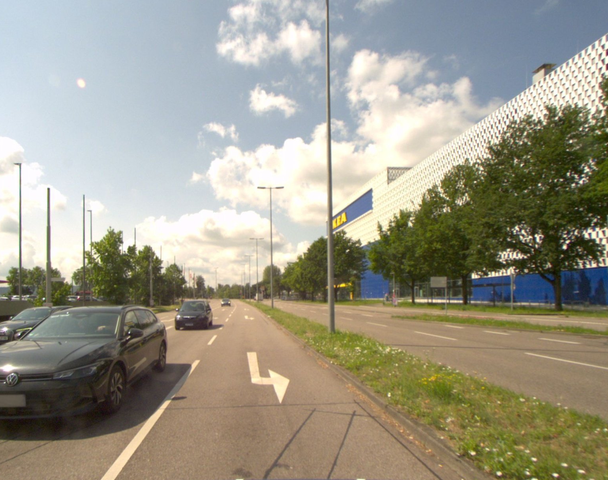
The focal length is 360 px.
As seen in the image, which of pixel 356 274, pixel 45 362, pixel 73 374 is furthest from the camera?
pixel 356 274

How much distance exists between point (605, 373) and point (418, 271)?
4203 centimetres

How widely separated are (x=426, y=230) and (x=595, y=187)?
733 inches

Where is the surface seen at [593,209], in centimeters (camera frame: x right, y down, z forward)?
(2315, -197, 3525)

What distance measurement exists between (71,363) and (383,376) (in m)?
5.27

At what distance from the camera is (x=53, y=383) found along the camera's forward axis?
11.2 feet

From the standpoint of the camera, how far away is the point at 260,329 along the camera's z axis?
18.9 metres

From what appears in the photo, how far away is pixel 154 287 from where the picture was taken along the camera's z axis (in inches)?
2193

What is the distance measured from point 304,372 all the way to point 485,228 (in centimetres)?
3051

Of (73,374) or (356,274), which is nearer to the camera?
(73,374)

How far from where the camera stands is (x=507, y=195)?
4096cm

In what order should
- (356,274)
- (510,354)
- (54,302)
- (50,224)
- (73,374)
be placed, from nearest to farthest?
(73,374) < (510,354) < (50,224) < (54,302) < (356,274)

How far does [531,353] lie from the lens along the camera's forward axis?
11.4m

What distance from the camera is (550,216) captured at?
100 ft

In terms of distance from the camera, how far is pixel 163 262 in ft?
185

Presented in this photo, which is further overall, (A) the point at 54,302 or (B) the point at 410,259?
(B) the point at 410,259

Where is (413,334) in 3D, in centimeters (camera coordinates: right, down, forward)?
(474, 430, 1678)

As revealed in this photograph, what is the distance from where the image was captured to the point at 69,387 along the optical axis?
3526 millimetres

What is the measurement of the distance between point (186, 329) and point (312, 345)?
33.8ft

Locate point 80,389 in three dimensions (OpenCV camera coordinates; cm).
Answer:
(-265, 174, 365)

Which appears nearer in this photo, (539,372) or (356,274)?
(539,372)

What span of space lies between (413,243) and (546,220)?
1556cm

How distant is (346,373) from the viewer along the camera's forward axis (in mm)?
6809
